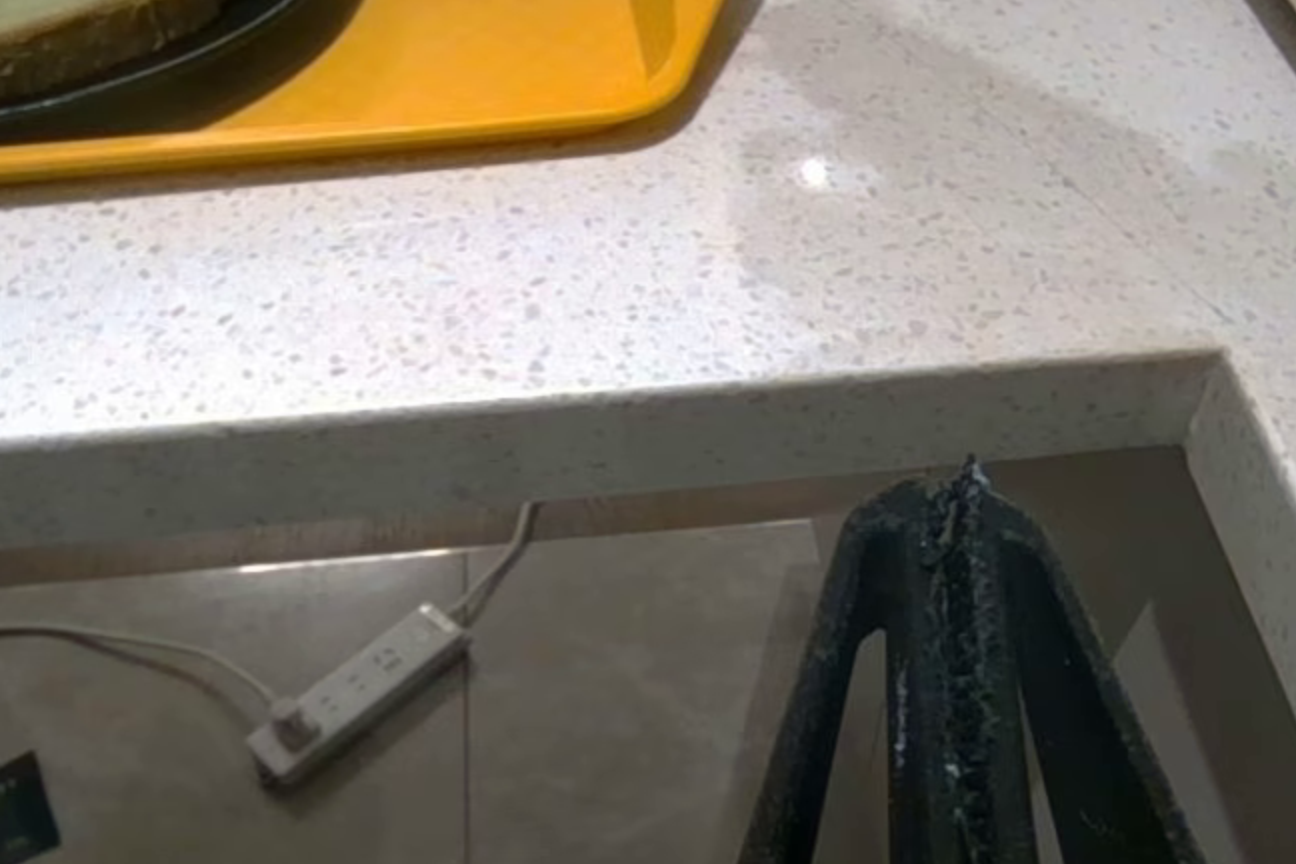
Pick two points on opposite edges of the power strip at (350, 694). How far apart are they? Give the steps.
Real span ≈ 21.7 cm
Opposite edges: (259, 766), (451, 616)
Apparent span = √((451 - 259)² + (766 - 616)²) = 244 px
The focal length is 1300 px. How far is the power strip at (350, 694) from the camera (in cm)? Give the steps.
Distance = focal length · real span / apparent span = 1300 · 21.7 / 244 = 115.6 cm
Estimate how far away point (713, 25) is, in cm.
36.6
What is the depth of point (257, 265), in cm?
31.8
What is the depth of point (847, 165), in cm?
35.8
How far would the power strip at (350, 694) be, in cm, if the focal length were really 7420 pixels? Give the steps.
Distance = focal length · real span / apparent span = 7420 · 21.7 / 244 = 659.9 cm
